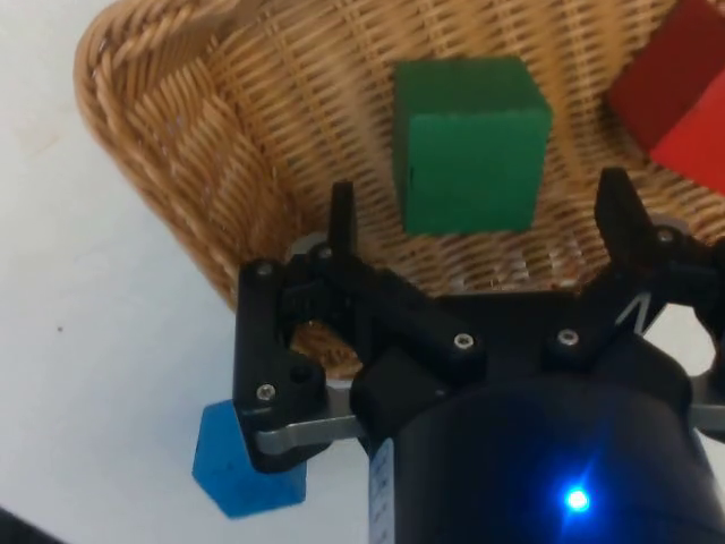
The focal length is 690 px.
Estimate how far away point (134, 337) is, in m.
0.382
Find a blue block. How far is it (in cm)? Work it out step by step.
Pixel: (242, 492)
Opposite edges: (200, 434), (286, 506)
Apparent size = √((286 - 200)² + (506 - 434)²) = 112 px
True size ≈ 6.5 cm
Distance = focal length × true size / apparent size = 690 × 6.5 / 112 = 40.0 cm
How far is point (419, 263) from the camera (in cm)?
32.8
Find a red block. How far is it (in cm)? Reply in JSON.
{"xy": [668, 96], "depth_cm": 24.6}
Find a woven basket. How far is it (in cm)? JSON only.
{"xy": [232, 107], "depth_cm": 27.9}
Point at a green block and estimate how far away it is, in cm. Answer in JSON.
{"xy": [471, 127], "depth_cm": 22.1}
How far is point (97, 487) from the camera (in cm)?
47.0
